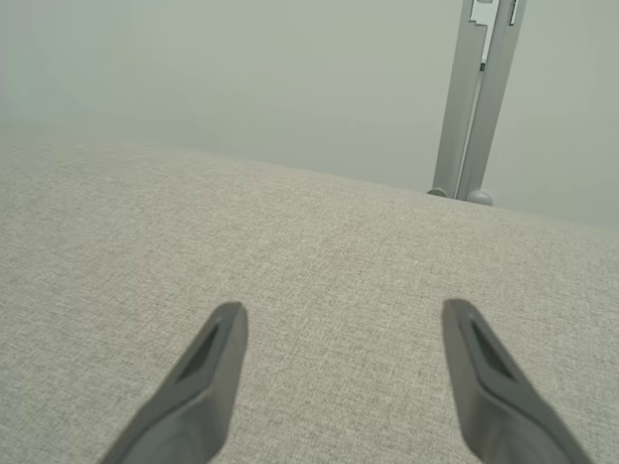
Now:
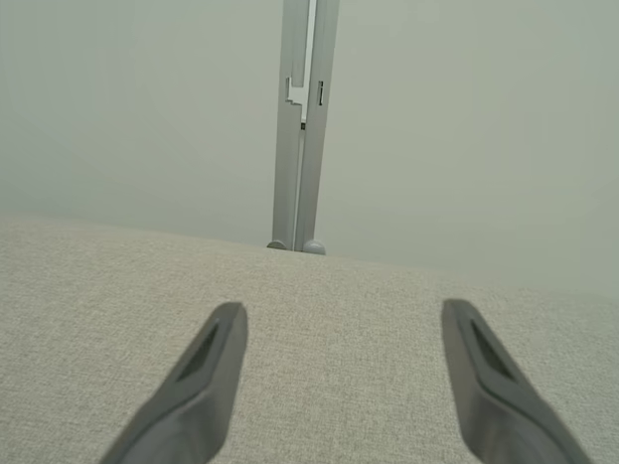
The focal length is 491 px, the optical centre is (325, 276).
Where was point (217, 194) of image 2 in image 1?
[376, 133]
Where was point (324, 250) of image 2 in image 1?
[490, 201]
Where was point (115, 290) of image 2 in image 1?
[286, 240]
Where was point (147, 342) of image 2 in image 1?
[327, 308]
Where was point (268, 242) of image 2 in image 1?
[429, 190]
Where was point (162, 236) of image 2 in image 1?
[329, 178]
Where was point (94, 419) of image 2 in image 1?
[273, 407]
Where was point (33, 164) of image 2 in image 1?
[191, 97]
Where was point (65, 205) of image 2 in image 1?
[219, 141]
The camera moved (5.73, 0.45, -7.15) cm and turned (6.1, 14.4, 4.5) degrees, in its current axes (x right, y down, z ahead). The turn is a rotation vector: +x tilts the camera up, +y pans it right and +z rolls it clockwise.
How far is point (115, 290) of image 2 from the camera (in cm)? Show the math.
Same point in image 1: (286, 240)
Lens distortion: small
With the camera's turn undone = (286, 240) rotated by (-6.1, -14.4, -4.5) degrees = (156, 300)
Disparity in x = 156 - 115 = 41 px
Pixels from centre = 156 - 325 = -169 px
Depth = (focal length * move right - pixels from centre * move ahead) / disparity = (491 * 5.73 - (-169) * (-7.15)) / 41 = (2813.43 - 1208.35) / 41 = 1605.08 / 41 = 39.1 cm
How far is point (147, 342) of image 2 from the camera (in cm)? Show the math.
Same point in image 1: (327, 308)
Lens distortion: small
With the camera's turn undone = (327, 308) rotated by (-6.1, -14.4, -4.5) degrees = (205, 368)
Disparity in x = 205 - 147 = 58 px
Pixels from centre = 205 - 325 = -120 px
Depth = (focal length * move right - pixels from centre * move ahead) / disparity = (491 * 5.73 - (-120) * (-7.15)) / 58 = (2813.43 - 858) / 58 = 1955.43 / 58 = 33.7 cm
